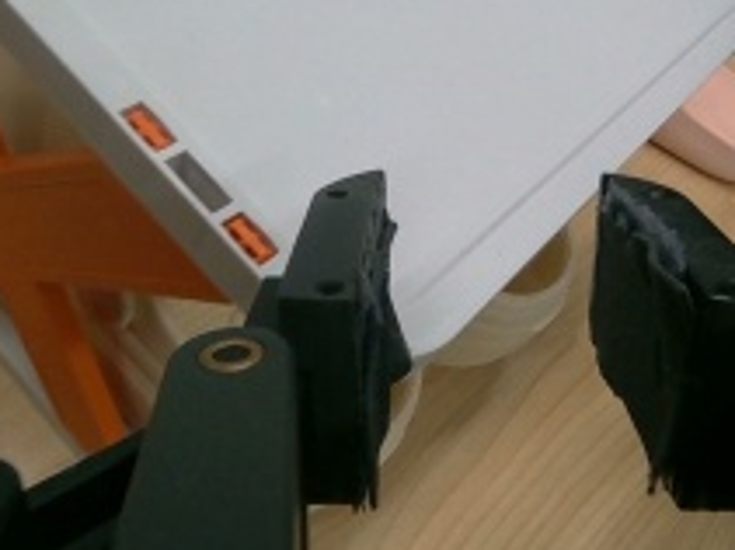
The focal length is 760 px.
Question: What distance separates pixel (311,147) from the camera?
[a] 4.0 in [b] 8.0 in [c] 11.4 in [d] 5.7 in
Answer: [d] 5.7 in

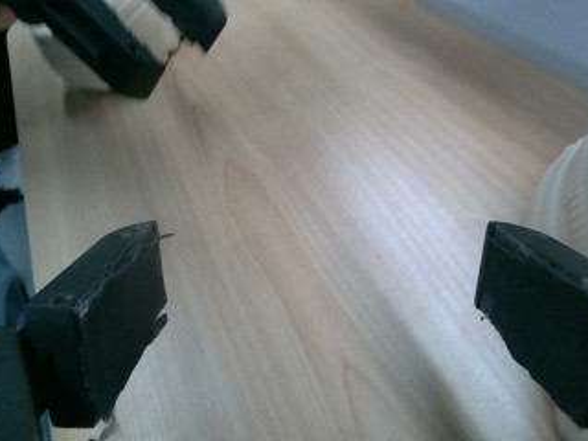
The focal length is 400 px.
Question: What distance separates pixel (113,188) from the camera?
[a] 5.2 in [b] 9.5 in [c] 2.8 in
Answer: [b] 9.5 in

